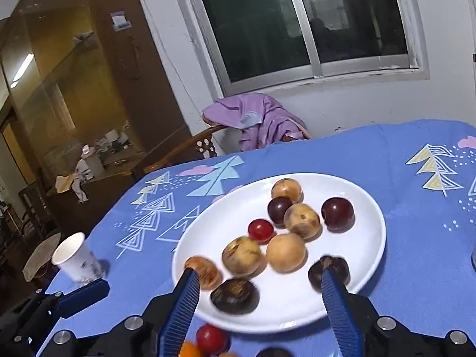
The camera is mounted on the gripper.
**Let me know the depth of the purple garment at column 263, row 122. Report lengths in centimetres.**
103.6

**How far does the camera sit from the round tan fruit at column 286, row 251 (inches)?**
10.7

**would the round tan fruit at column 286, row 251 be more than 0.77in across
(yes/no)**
yes

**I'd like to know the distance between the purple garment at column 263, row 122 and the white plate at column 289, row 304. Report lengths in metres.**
0.907

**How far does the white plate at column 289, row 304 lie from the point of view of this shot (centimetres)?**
24.8

